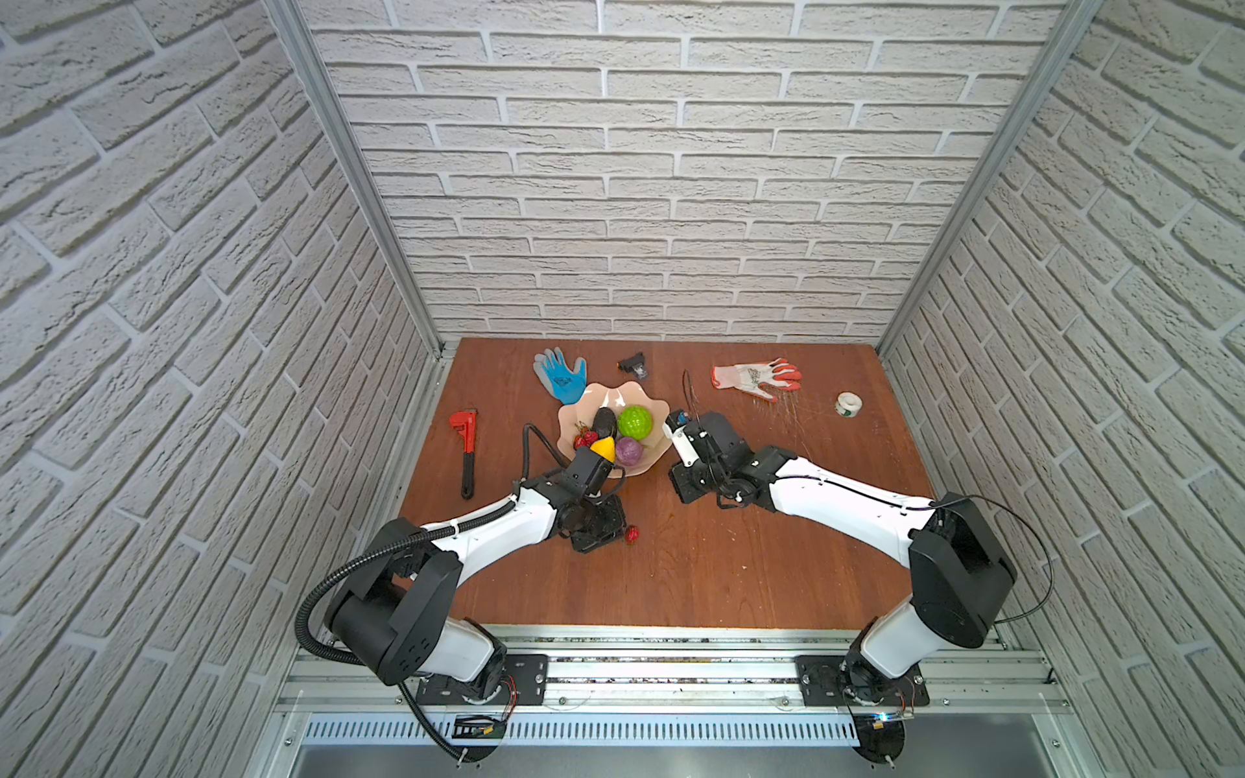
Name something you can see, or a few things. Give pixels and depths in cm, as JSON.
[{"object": "green bumpy fake fruit", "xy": [635, 423], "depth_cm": 99.4}, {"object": "white red work glove", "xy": [758, 378], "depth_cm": 117.7}, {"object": "black small relay part", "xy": [636, 364], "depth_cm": 118.7}, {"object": "white tape roll", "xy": [849, 404], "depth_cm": 110.5}, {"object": "blue work glove", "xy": [566, 386], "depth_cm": 114.4}]
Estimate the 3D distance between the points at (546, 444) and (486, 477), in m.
0.199
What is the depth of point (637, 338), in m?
1.261
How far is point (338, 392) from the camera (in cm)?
86.3
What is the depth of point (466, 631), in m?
0.585
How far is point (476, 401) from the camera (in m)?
1.123
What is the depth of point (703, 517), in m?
0.940
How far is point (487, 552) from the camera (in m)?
0.525
